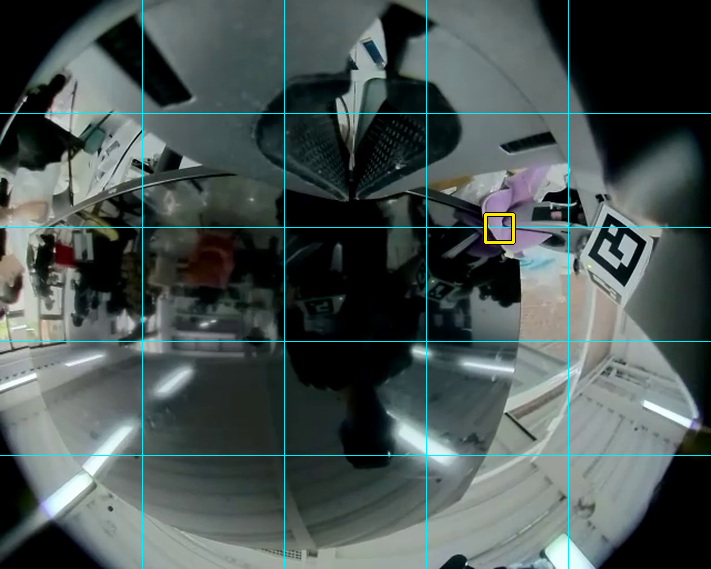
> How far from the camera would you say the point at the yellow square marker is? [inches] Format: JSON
{"result_in": 7.0}
